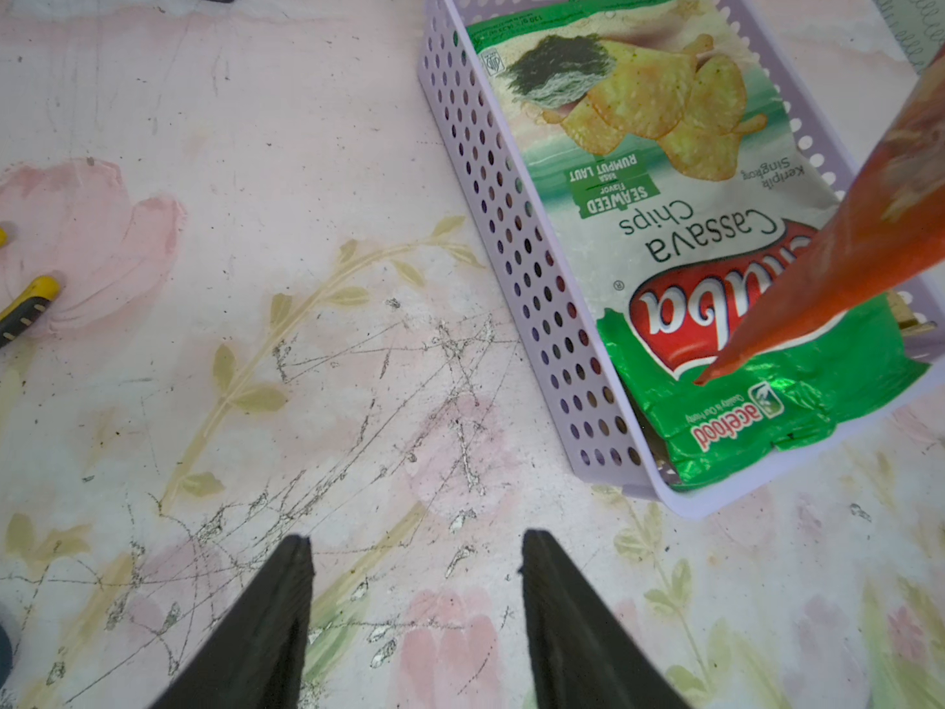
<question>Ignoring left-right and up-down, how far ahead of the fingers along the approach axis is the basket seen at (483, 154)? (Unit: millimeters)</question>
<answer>229</answer>
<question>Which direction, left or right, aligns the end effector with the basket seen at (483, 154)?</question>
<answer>right</answer>
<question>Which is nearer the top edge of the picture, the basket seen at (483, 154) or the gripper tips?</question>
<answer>the basket seen at (483, 154)</answer>
